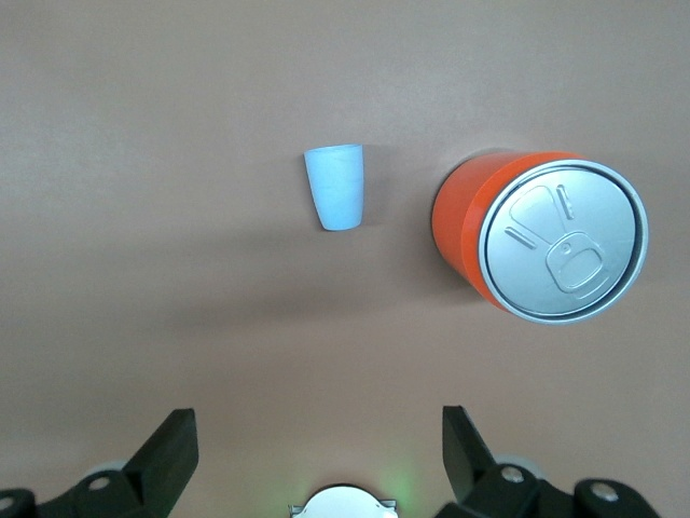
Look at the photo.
- Wider than 36 millimeters? I mean the cup at (334, 166). Write 1 for yes and 0 for no.
- 1
- How much is the width of the can, in mm?
- 170 millimeters
- Report the longest visible dimension of the can. In mm, please.
- 241 millimeters
- How much does the cup at (334, 166) measure along its longest side, in mm?
- 110 millimeters
